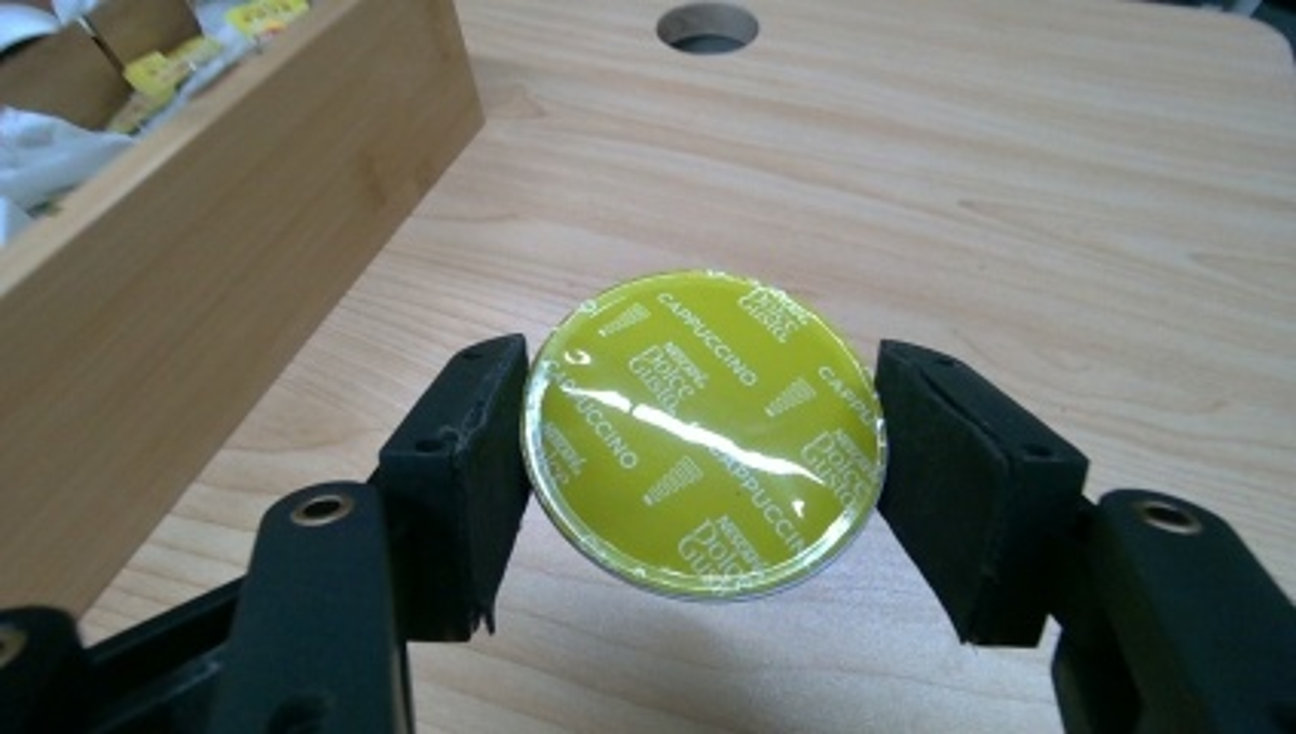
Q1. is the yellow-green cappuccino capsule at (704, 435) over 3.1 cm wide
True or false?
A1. true

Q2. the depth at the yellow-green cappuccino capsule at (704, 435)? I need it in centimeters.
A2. 8.1 cm

